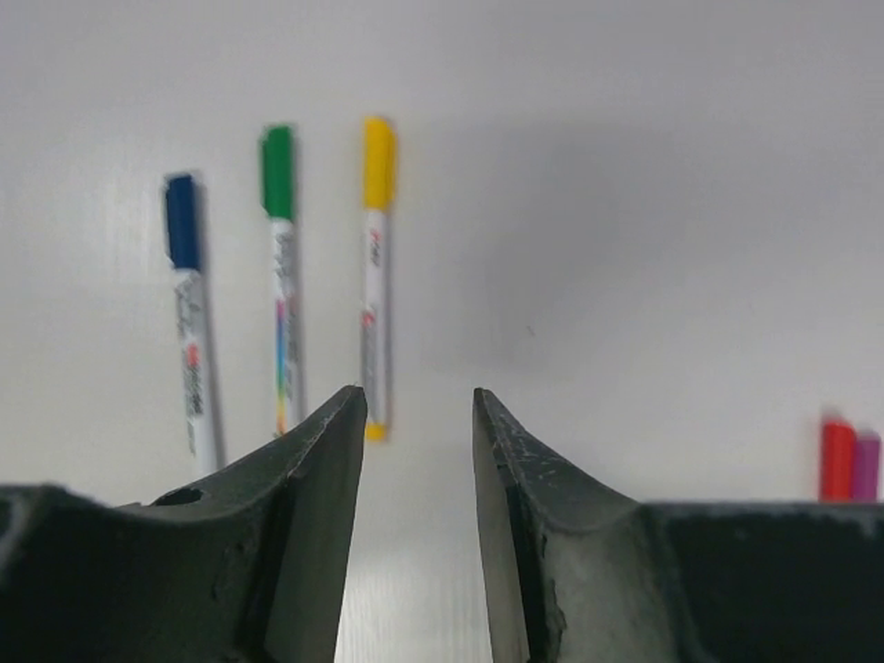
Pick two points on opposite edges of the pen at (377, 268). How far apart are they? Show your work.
True size ≈ 14.2 cm
Edges: (375, 440), (380, 118)
Apparent size = √((380 - 375)² + (440 - 118)²) = 322 px
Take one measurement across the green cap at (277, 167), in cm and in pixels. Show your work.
True size ≈ 4.0 cm
Edges: (276, 126), (279, 217)
Apparent size = √((279 - 276)² + (217 - 126)²) = 91 px
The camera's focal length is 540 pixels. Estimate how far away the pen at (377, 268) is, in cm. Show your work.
Distance from the camera = focal length · true size / apparent size = 540 · 14.2 / 322 = 23.8 cm
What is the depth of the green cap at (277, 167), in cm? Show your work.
Distance from the camera = focal length · true size / apparent size = 540 · 4.0 / 91 = 23.7 cm
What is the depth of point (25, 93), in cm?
23.5
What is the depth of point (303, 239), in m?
0.241
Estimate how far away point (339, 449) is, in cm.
11.3
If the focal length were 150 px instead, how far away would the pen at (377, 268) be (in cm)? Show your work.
Distance from the camera = focal length · true size / apparent size = 150 · 14.2 / 322 = 6.6 cm
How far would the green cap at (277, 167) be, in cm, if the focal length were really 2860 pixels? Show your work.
Distance from the camera = focal length · true size / apparent size = 2860 · 4.0 / 91 = 125.7 cm
